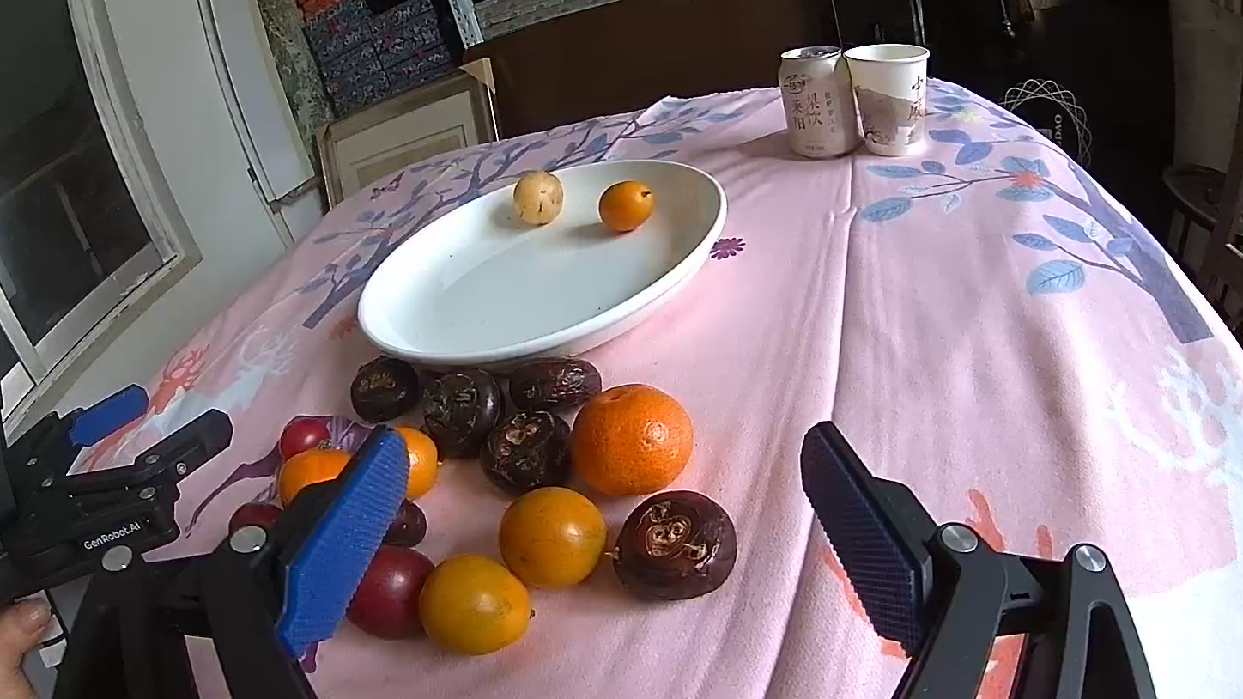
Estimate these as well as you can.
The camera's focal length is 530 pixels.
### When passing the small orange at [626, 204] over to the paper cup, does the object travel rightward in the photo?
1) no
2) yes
2) yes

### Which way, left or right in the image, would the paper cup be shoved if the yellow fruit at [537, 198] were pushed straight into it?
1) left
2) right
2) right

